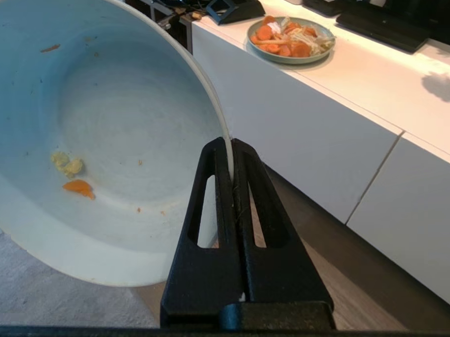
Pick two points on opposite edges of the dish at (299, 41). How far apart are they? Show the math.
Actual size ≈ 19.0 cm
Opposite edges: (248, 38), (334, 43)
Size in pixels = √((334 - 248)² + (43 - 38)²) = 86 px
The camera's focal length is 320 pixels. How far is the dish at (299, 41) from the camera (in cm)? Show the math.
Depth = focal length · actual size / size in pixels = 320 · 19.0 / 86 = 70.7 cm
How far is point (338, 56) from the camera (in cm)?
71.8
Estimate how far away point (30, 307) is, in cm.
75.4
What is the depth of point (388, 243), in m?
0.70
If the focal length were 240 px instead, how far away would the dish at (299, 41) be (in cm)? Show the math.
Depth = focal length · actual size / size in pixels = 240 · 19.0 / 86 = 53.0 cm
